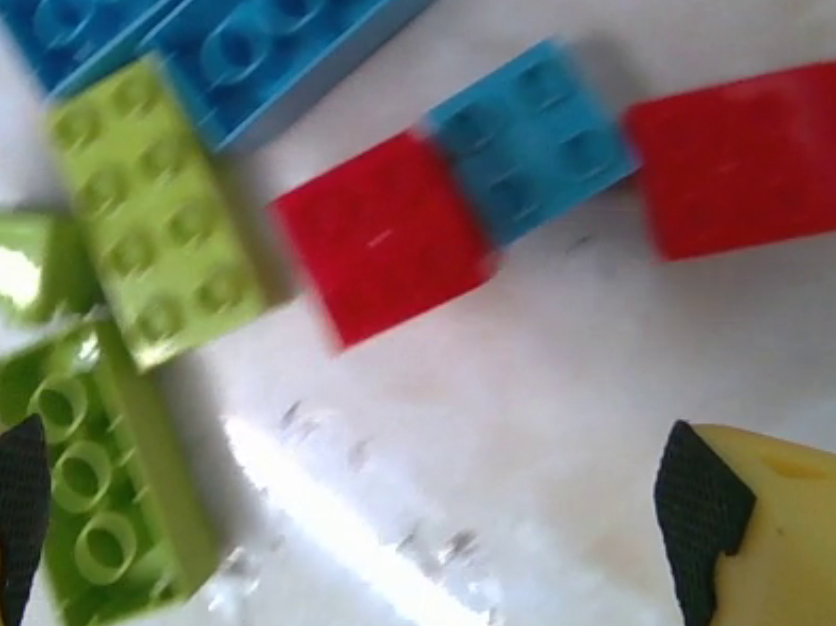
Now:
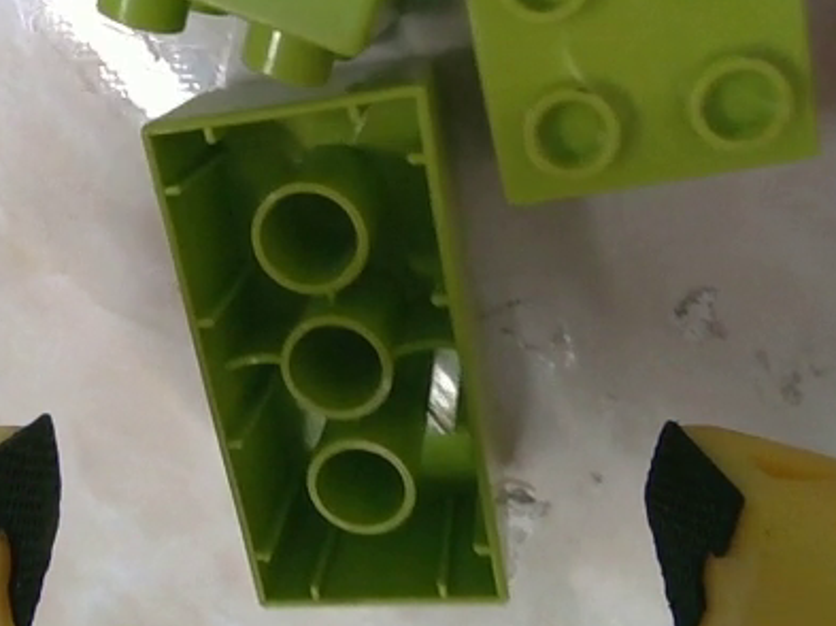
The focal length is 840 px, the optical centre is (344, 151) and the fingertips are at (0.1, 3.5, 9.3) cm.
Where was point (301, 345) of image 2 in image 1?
[62, 469]
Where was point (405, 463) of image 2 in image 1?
[125, 534]
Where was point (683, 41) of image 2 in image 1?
[185, 271]
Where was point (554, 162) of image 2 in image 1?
[151, 340]
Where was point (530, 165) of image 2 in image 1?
[142, 344]
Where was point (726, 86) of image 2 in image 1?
[208, 287]
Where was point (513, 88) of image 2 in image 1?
[125, 309]
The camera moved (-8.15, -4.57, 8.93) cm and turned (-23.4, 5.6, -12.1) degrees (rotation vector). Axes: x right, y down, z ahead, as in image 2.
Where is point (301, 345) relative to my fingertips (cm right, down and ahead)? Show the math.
Same point in image 1: (62, 469)
Lens distortion: small
Without the rotation = (62, 469) rotated by (23.4, -5.6, 12.1) degrees = (-40, 46)
Shift in x = -40 − 301 = -341 px
Pixels from centre = -40 − 344 = -384 px
Depth = (focal length × move right − pixels from centre × move ahead) ÷ shift = (840 × (-8.15) − (-384) × 8.93) ÷ (-341) = (-6846 − (-3429.12)) ÷ (-341) = -3416.88 ÷ (-341) = 10.0 cm
Right of the camera = (x − centre x) × depth ÷ focal length = (301 − 344) × 10.0 ÷ 840 = -0.5 cm
Down from the camera = (y − centre y) × depth ÷ focal length = (345 − 151) × 10.0 ÷ 840 = 2.3 cm
Offset = (right, down, depth) − fingertips = (-0.5, 2.3, 10.0) − (0.1, 3.5, 9.3) = (-0.6, -1.2, 0.7) cm
Would the fingertips close on that exact spot? maybe
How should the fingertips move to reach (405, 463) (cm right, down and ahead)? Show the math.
Same point in image 1: (125, 534)
Lens distortion: small
Without the rotation = (125, 534) rotated by (23.4, -5.6, 12.1) degrees = (19, 117)
Shift in x = 19 − 405 = -386 px
Pixels from centre = 19 − 344 = -325 px
Depth = (focal length × move right − pixels from centre × move ahead) ÷ shift = (840 × (-8.15) − (-325) × 8.93) ÷ (-386) = (-6846 − (-2902.25)) ÷ (-386) = -3943.75 ÷ (-386) = 10.2 cm
Right of the camera = (x − centre x) × depth ÷ focal length = (405 − 344) × 10.2 ÷ 840 = 0.7 cm
Down from the camera = (y − centre y) × depth ÷ focal length = (463 − 151) × 10.2 ÷ 840 = 3.8 cm
Offset = (right, down, depth) − fingertips = (0.7, 3.8, 10.2) − (0.1, 3.5, 9.3) = (0.6, 0.3, 0.9) cm
Would the fingertips close on that exact spot? maybe
